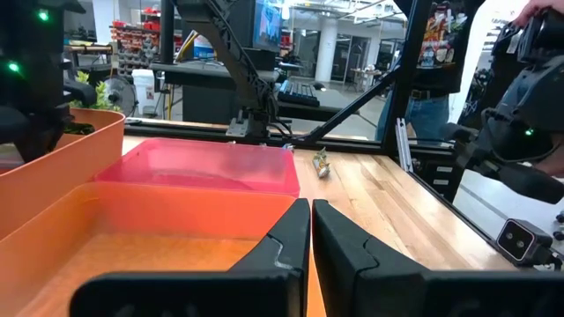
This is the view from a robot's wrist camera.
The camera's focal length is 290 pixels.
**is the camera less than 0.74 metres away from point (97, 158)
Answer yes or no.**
Yes

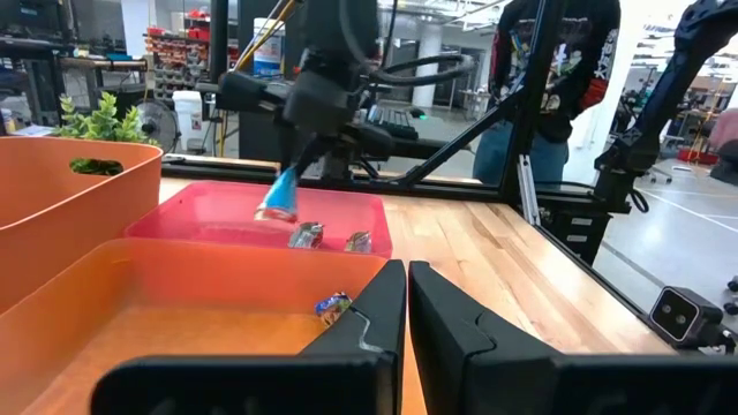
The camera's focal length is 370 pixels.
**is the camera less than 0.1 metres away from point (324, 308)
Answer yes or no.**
No

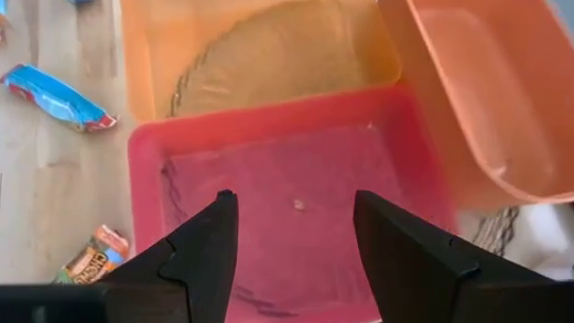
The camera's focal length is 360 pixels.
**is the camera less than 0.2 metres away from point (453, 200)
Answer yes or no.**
No

